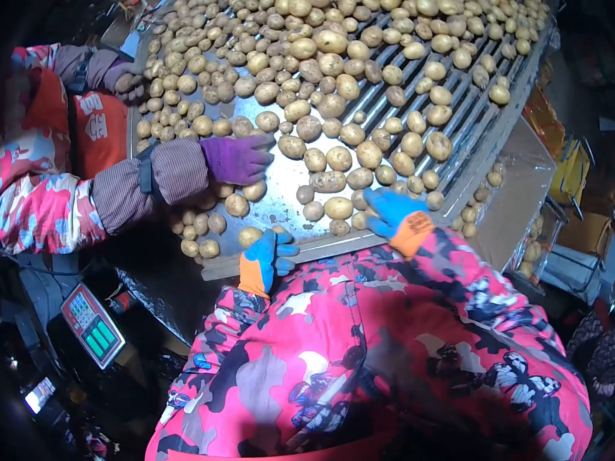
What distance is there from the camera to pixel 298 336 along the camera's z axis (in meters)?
0.198

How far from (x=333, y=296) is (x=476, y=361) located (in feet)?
0.495

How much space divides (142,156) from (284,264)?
13.65 inches

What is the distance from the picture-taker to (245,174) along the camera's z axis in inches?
16.77

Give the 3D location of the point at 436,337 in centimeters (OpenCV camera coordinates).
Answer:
(10.8, 9.3, 16.5)

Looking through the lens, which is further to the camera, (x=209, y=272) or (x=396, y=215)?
(x=209, y=272)

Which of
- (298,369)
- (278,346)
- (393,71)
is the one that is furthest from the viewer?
(393,71)

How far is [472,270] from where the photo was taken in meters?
0.289

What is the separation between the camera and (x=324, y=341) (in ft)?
0.611

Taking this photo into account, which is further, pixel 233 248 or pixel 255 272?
pixel 233 248

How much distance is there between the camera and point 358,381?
0.469 feet

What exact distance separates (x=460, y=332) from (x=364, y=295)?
0.330ft

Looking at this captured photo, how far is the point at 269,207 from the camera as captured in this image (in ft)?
1.684

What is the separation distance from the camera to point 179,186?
1.141ft

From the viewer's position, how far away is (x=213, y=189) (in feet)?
1.594

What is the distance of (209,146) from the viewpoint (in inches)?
14.87

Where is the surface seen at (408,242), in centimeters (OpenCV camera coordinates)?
(16.5, 2.1, 36.5)

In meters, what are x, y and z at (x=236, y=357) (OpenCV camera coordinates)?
(-0.068, 0.117, 0.190)

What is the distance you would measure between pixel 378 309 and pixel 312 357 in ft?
0.237

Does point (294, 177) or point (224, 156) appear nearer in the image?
point (224, 156)

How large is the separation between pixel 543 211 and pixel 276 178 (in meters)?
0.948

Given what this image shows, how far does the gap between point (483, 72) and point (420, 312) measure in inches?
21.63

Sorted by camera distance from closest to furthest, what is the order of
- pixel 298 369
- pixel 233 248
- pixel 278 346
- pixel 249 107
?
pixel 298 369 → pixel 278 346 → pixel 249 107 → pixel 233 248
